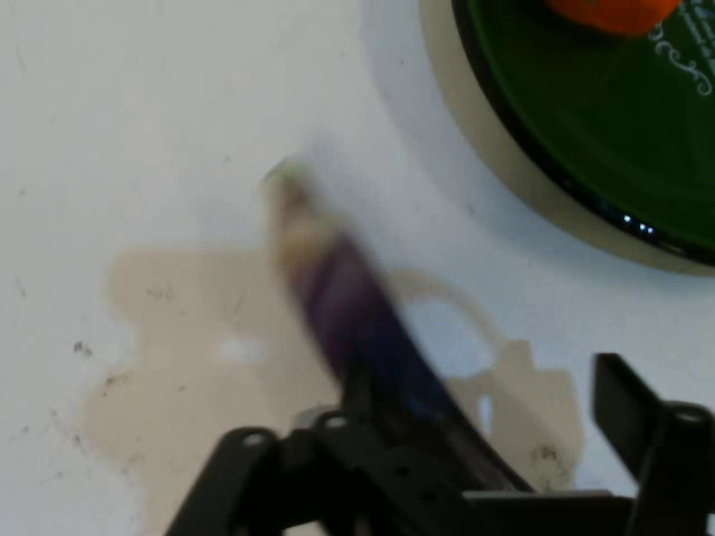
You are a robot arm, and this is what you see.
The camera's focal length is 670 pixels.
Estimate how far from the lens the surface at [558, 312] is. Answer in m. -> The depth is 0.247 m.
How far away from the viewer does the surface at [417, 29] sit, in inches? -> Somewhere near 10.3 in.
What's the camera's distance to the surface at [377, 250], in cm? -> Roughly 24.7 cm from the viewpoint.
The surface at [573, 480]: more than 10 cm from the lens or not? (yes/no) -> Yes
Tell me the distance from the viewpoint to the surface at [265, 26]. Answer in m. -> Estimated at 0.259 m.
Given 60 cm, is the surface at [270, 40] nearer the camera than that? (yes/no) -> Yes
